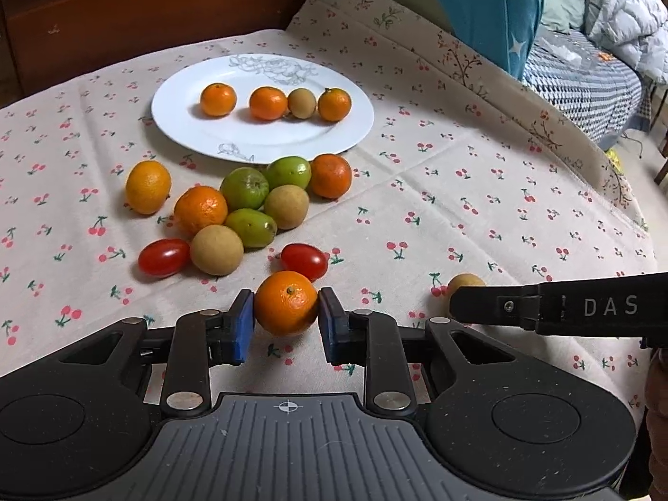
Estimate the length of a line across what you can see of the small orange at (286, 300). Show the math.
Physical size ~ 2.7 cm
Opposite edges: (286, 270), (286, 336)
Size in the image = 336 - 270 = 66 px
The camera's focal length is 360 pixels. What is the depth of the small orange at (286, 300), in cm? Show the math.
Distance from the camera = focal length * physical size / size in the image = 360 * 2.7 / 66 = 14.7 cm
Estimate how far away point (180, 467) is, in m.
0.04
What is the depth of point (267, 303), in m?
0.14
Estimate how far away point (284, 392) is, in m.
0.15
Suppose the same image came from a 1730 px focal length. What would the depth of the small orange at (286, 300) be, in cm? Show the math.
Distance from the camera = focal length * physical size / size in the image = 1730 * 2.7 / 66 = 70.8 cm
